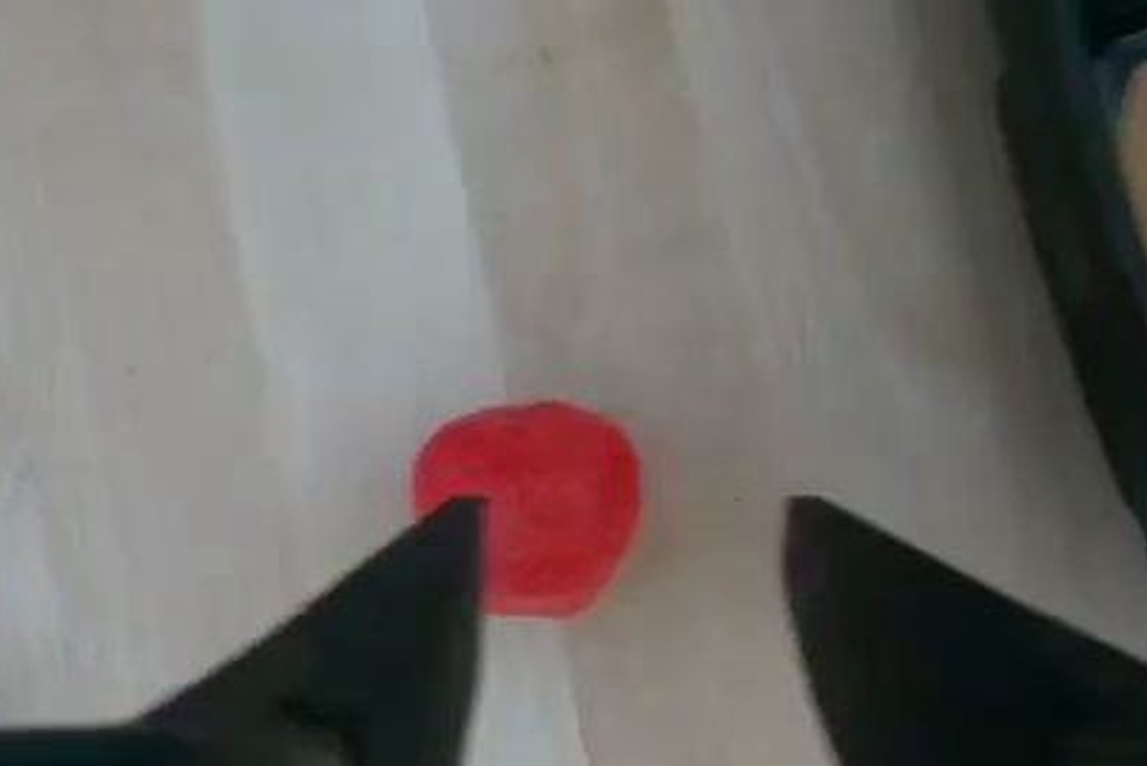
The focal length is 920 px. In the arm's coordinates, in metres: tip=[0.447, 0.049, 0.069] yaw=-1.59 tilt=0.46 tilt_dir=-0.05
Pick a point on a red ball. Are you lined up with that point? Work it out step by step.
Red ball: at (542, 459)
Going straight down, the gripper lands at: (619, 528)
Offset right in the image ≈ -0.012 m
Offset up in the image ≈ 0.012 m
Image right, in the arm's axes = (cos(yaw), sin(yaw)) = (cos(-1.59), sin(-1.59)) = (-0.019, -1.000)
Image up, in the arm's axes = (-sin(yaw), cos(yaw)) = (1.000, -0.019)
Move = offset right * image right + offset up * image up = -0.012 * (-0.019, -1.000) + 0.012 * (1.000, -0.019) = (0.012, 0.012) m
Target = tip + move = (0.447, 0.049) + (0.012, 0.012) = (0.459, 0.061) m
Length of the move = sqrt(0.012^2 + 0.012^2) = 0.017 m
Lined up (within 0.02 m)? 0.017 < 0.02, so yes
